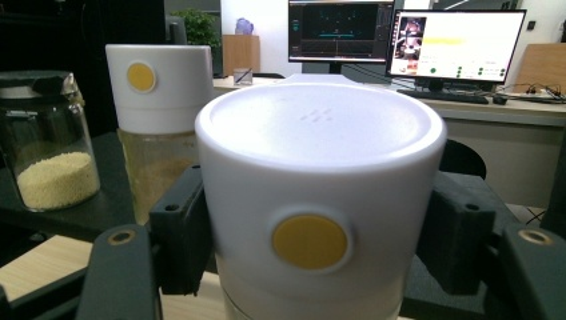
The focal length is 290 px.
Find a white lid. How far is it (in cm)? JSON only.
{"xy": [159, 74], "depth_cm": 15.3}
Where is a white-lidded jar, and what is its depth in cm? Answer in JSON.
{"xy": [321, 146], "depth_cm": 6.0}
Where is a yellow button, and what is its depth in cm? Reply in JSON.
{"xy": [309, 239], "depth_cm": 5.9}
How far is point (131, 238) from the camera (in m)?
0.065
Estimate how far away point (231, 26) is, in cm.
458.2
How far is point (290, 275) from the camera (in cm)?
6.4
